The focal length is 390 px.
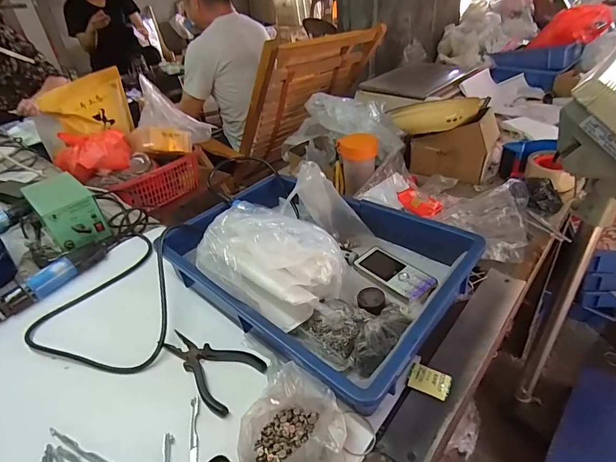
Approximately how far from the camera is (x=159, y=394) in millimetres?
482

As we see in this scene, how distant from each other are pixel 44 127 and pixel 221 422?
3.630 feet

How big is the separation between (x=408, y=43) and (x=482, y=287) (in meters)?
1.318

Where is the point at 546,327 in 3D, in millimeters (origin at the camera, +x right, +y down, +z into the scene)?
(548, 221, 878)

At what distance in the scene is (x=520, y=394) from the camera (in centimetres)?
99.5

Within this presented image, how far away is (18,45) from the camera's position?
2108 millimetres

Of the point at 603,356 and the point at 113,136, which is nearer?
the point at 113,136

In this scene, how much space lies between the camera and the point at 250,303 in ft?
1.607

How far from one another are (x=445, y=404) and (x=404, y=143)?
607mm

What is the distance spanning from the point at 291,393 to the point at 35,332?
0.431 meters

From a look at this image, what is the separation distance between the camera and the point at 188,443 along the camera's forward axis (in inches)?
16.93

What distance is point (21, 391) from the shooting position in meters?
0.502

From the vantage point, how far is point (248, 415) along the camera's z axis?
392 mm

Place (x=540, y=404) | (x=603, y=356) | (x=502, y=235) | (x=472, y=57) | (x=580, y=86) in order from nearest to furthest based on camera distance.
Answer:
(x=580, y=86)
(x=502, y=235)
(x=540, y=404)
(x=603, y=356)
(x=472, y=57)

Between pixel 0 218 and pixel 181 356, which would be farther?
pixel 0 218

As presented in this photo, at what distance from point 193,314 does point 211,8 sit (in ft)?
5.074

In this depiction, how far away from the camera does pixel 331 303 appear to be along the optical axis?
0.532 meters

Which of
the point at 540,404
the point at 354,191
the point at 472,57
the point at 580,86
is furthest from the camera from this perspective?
the point at 472,57

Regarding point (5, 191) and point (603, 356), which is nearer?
point (5, 191)

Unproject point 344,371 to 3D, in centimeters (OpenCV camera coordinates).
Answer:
(4.5, 17.1, 46.9)

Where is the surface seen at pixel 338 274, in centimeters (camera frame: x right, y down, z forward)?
(4.0, 5.7, 51.2)

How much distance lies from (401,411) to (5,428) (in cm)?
46.5

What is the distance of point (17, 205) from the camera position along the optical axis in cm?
94.0
